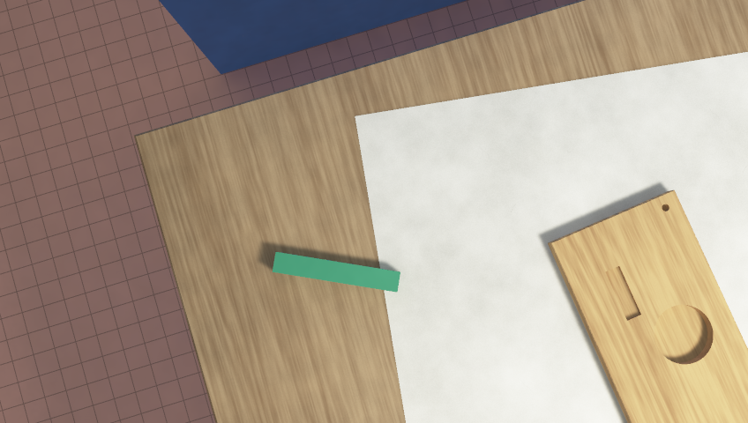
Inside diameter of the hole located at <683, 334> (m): 0.045 m
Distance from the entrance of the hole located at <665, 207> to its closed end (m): 0.005 m
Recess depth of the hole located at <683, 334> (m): 0.009 m
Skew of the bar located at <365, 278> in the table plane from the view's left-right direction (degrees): 9 deg
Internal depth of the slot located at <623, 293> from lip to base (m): 0.003 m
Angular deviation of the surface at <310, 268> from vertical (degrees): 90 deg
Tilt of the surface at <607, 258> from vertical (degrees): 90 deg
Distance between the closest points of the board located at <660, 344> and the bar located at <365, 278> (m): 0.118 m
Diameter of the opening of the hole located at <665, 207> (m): 0.006 m
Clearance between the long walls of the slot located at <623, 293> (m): 0.012 m
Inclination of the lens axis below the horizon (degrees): 86 deg
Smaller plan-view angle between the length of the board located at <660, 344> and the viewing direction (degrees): 22 deg
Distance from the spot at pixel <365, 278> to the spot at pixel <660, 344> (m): 0.235 m
